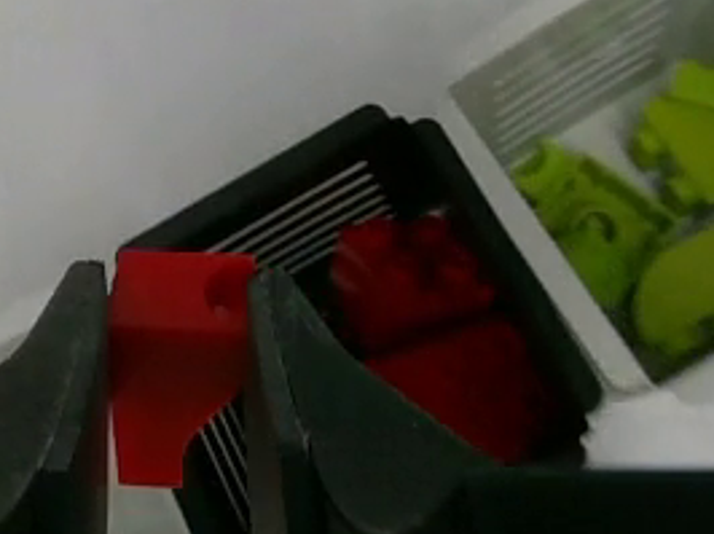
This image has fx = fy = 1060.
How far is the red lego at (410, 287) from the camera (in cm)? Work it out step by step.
Real size ≈ 3.1 cm
Endpoints: (387, 219), (425, 331)
Size in pixels = √((425 - 387)² + (331 - 219)²) = 118 px
Depth = focal length · real size / size in pixels = 1060 · 3.1 / 118 = 27.8 cm
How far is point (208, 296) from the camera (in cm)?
13.8
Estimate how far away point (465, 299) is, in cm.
27.0
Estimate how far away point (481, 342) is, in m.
0.257
